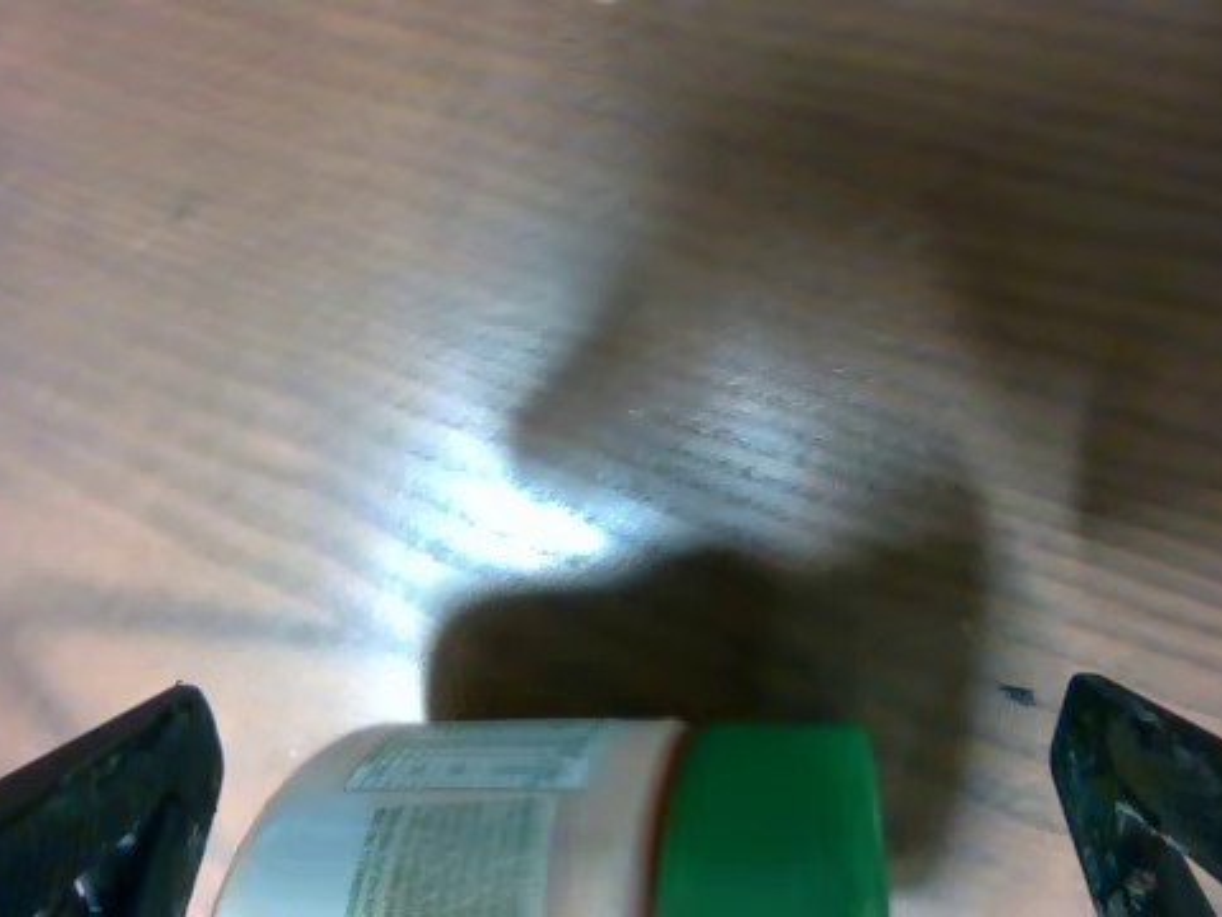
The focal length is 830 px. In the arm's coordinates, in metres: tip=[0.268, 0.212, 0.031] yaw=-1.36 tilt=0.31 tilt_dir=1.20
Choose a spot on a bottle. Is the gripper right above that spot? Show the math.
Bottle: at (546, 816)
Going straight down, the gripper lands at: (690, 604)
Gap right in the picture ≈ -0.009 m
Gap up in the picture ≈ -0.010 m
Picture right, in the arm's axes = (cos(yaw), sin(yaw)) = (cos(-1.36), sin(-1.36)) = (0.209, -0.978)
Picture up, in the arm's axes = (-sin(yaw), cos(yaw)) = (0.978, 0.209)
Move = gap right × picture right + gap up × picture up = -0.009 × (0.209, -0.978) + (-0.010) × (0.978, 0.209) = (-0.012, 0.007) m
New position = tip + move = (0.268, 0.212) + (-0.012, 0.007) = (0.256, 0.219) m
Length of the move = √((-0.012)² + 0.007²) = 0.014 m
Lined up (within 0.02 m)? 0.014 < 0.02, so yes
